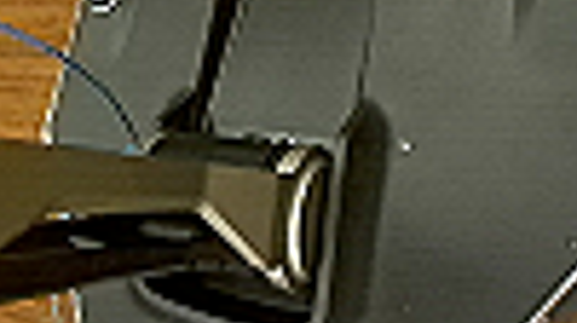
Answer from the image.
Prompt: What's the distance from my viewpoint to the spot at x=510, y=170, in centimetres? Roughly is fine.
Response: 43cm.

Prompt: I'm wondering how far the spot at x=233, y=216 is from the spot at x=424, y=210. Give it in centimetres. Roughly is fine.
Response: 17cm.

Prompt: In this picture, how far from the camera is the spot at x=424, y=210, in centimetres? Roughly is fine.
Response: 44cm.

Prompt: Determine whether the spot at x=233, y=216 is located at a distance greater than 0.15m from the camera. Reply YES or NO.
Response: YES.

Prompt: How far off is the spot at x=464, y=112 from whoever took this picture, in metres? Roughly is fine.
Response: 0.45m.

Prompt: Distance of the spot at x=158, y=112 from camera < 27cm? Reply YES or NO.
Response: NO.

